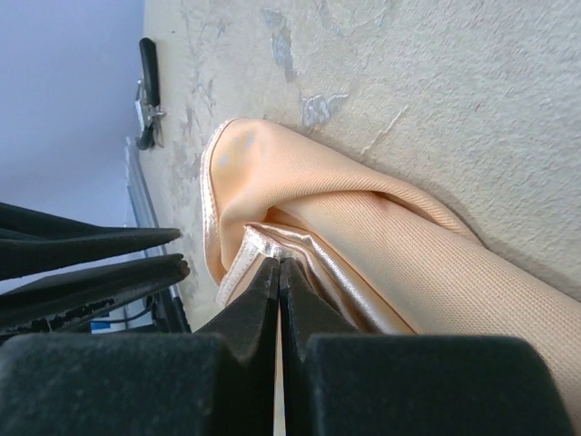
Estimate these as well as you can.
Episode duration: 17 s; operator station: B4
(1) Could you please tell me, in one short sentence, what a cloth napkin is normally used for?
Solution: A cloth napkin is normally used for wiping the mouth and hands during a meal.
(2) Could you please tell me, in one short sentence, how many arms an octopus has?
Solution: An octopus has eight arms.
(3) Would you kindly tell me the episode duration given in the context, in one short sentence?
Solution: The episode duration is 17 seconds.
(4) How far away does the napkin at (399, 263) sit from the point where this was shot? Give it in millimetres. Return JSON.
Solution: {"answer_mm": 102}
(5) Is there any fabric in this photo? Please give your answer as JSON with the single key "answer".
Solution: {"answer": "yes"}
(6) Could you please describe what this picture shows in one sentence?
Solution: A close-up view from a gripper with black fingers shows a folded, peach-colored cloth with shiny trim lying on a worn, pale grey surface.
